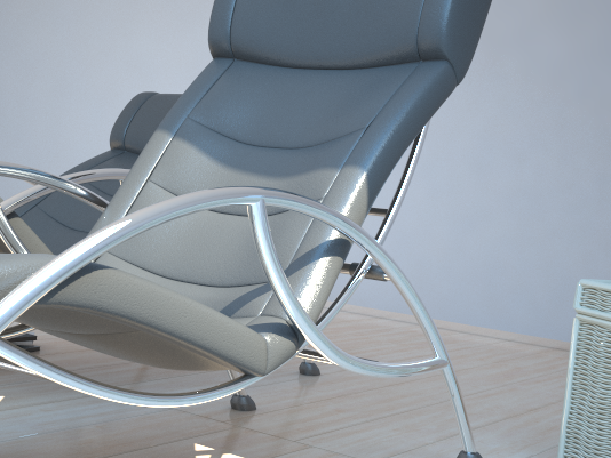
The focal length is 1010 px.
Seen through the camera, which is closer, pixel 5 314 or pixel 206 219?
pixel 5 314

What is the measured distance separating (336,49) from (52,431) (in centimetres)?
119

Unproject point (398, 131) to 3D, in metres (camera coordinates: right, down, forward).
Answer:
(0.20, -0.21, 2.16)

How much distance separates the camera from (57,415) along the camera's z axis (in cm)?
275

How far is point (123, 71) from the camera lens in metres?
6.41

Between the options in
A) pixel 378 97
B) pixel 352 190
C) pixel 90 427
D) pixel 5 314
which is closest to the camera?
pixel 5 314

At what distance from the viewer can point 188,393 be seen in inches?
69.1

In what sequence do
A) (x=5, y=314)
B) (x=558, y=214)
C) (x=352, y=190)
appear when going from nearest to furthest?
(x=5, y=314), (x=352, y=190), (x=558, y=214)

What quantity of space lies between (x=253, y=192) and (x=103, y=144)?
495 cm

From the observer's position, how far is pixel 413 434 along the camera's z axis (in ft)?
9.23

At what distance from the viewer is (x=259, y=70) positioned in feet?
8.49

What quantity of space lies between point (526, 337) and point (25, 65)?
3994 millimetres

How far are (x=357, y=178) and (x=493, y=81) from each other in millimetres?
2938

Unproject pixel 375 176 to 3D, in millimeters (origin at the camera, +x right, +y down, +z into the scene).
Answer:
(147, -109, 2115)

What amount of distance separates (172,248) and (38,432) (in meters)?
0.66

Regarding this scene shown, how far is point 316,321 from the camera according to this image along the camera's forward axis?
1.98m

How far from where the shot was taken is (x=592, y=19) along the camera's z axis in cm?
456

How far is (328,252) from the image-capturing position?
202 centimetres

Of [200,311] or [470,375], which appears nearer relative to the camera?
[200,311]

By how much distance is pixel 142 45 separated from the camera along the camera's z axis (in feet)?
20.7

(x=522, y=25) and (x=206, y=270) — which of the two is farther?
(x=522, y=25)

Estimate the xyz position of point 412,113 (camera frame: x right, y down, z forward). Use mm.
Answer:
(230, -247, 2187)

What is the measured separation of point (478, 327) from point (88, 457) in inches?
112
